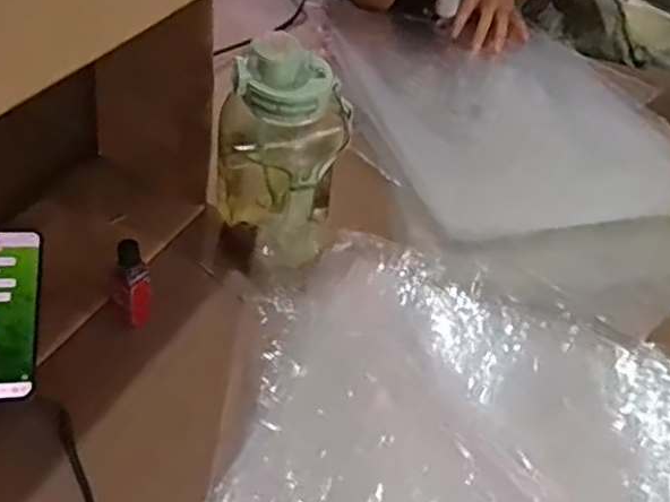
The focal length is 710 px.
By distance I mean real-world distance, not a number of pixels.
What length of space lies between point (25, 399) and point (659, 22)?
1.051m

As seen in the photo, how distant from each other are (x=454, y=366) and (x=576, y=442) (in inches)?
4.11

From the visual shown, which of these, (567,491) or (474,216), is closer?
(567,491)

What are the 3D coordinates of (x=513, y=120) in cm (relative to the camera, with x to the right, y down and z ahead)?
(21.1, -15.7, 84.1)

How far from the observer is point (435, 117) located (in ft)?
2.794

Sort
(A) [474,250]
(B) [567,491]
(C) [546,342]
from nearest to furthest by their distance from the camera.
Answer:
(B) [567,491] → (C) [546,342] → (A) [474,250]

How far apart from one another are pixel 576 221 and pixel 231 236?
1.188ft

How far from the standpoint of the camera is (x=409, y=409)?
0.545 m

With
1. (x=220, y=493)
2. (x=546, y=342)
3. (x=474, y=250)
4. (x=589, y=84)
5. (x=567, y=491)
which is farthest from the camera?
(x=589, y=84)

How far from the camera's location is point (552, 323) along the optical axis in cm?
60.5

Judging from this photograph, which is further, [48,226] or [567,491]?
[48,226]

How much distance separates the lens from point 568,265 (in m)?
0.716

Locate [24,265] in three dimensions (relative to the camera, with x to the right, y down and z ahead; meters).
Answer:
(-0.260, 0.011, 0.593)

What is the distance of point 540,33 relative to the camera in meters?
0.984

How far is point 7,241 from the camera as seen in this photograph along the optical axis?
0.599 meters

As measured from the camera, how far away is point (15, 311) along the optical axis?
1.858ft

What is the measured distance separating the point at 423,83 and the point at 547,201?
9.21 inches

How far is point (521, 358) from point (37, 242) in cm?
41.9

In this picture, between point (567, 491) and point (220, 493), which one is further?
point (567, 491)

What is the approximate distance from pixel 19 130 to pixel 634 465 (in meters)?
0.552

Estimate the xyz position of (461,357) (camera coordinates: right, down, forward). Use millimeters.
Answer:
(100, 84, 579)

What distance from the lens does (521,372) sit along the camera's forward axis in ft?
1.905

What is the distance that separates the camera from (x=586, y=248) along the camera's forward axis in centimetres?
73.1
